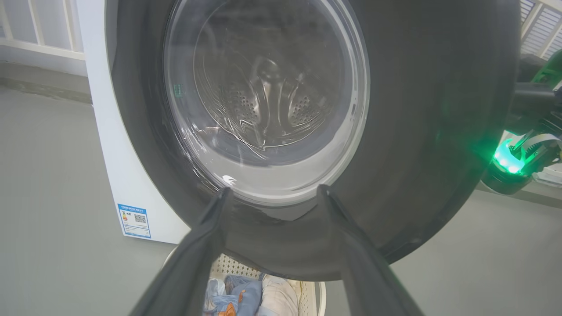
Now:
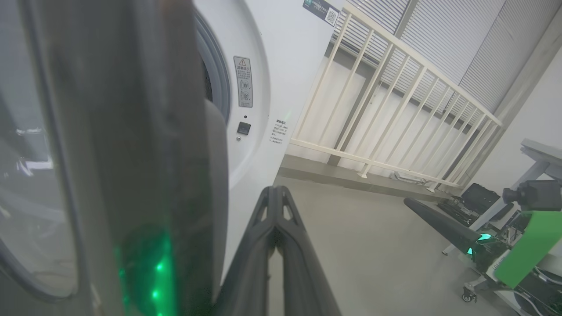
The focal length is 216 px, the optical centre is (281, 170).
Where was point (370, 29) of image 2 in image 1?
out of view
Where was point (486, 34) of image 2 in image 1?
out of view
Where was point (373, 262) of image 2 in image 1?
[497, 276]
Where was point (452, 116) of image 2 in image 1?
out of view
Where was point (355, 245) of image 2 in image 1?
[474, 254]
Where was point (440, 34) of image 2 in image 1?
out of view
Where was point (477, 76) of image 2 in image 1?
out of view
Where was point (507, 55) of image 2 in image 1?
out of view
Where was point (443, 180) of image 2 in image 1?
out of view
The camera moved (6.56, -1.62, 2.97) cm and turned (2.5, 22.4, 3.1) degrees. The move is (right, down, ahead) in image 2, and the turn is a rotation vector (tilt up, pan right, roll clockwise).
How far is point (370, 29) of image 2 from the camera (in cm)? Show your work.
In image 1: out of view, so can't triangulate
Estimated depth ≈ 120.8 cm
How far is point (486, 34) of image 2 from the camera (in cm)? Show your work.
In image 1: out of view, so can't triangulate
Estimated depth ≈ 173.6 cm
